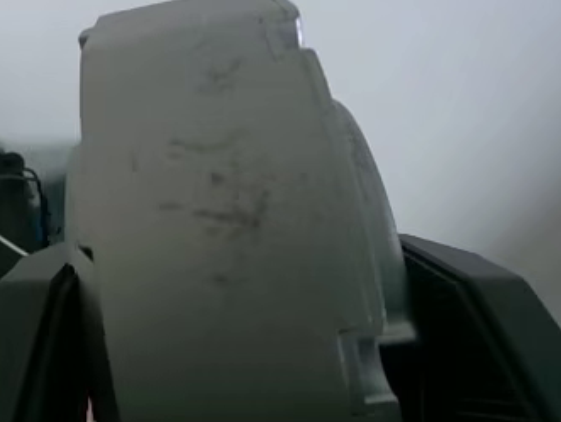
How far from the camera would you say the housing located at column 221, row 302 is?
7.1 centimeters
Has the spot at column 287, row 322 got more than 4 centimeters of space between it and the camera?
yes
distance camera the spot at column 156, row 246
7.3 centimeters
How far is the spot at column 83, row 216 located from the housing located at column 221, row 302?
2.0 centimeters
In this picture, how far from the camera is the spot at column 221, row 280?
7.2 centimeters
